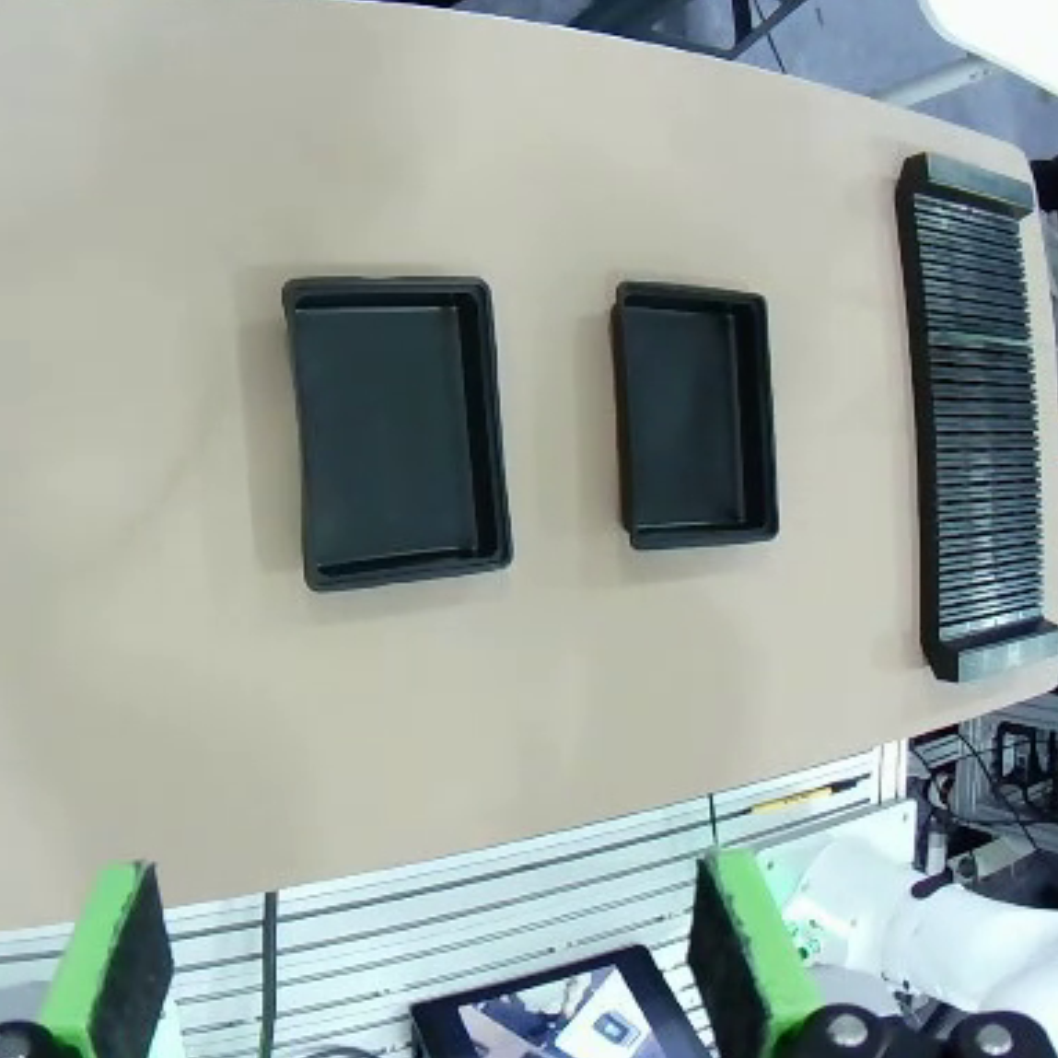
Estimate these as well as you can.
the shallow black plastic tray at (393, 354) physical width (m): 0.13
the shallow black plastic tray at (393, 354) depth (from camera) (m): 0.63
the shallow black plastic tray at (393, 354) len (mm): 189
